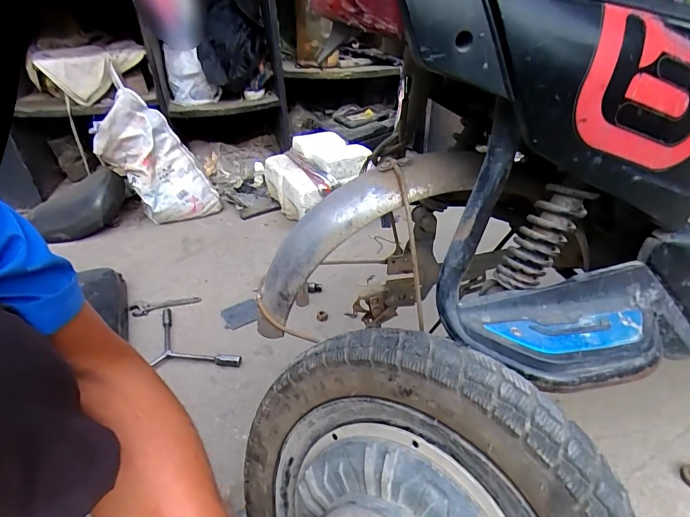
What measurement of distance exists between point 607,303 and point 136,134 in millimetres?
1109

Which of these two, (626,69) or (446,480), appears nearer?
(626,69)

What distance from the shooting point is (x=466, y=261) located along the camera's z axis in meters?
0.331

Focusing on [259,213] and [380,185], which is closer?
[380,185]

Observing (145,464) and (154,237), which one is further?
(154,237)

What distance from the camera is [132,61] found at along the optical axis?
3.815 ft

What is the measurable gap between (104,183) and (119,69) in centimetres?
33.0

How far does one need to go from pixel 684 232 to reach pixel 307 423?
1.300 feet

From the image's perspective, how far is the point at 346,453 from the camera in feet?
1.123

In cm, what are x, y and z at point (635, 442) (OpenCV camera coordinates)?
(42.6, 27.0, 59.5)

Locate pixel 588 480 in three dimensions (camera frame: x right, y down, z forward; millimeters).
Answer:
(151, 138, 251)

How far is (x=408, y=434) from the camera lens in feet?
1.057

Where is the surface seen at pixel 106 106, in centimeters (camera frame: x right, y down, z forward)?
(-66.4, -42.4, 113.1)

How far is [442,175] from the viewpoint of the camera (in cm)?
38.3

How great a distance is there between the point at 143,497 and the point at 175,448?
0.036 m

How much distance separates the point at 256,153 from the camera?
4.696ft

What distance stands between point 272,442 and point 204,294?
56.9cm

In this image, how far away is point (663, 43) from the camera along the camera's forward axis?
0.881ft

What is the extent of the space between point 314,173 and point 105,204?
0.579 metres

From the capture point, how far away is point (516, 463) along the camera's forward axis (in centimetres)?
26.7

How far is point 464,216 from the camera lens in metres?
0.322

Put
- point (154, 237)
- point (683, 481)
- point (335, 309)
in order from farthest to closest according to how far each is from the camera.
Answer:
point (154, 237)
point (335, 309)
point (683, 481)

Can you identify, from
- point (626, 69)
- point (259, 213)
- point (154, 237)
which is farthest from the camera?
point (259, 213)
